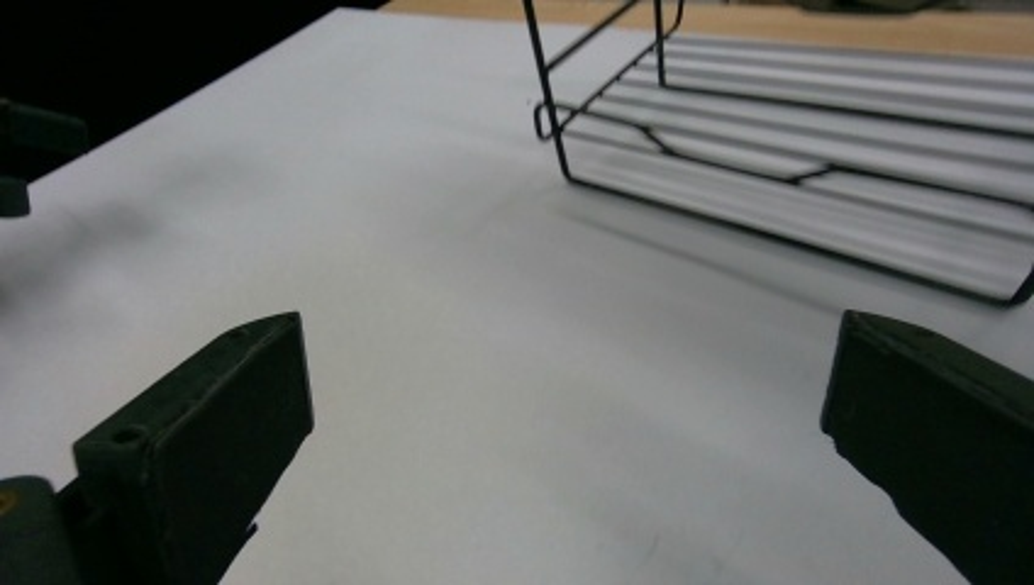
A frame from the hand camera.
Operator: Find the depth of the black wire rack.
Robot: roughly 9.6 inches
